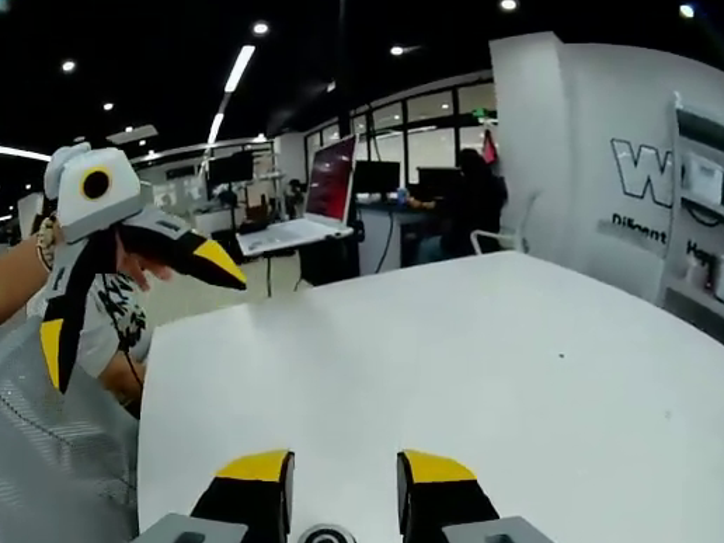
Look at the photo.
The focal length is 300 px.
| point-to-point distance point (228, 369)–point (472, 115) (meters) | 3.092 |
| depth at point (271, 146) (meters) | 4.048 |
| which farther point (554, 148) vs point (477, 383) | point (554, 148) |
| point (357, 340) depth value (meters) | 0.437 |
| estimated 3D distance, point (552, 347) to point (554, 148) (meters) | 1.593 |
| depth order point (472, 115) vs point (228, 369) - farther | point (472, 115) |
